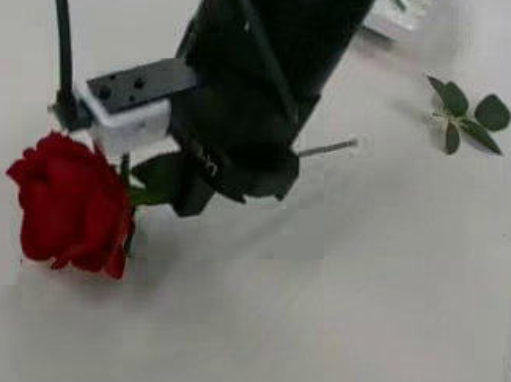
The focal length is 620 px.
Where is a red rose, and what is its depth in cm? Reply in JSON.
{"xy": [69, 202], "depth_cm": 35.8}
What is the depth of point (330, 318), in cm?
47.5
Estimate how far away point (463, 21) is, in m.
0.864
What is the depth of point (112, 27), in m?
0.585
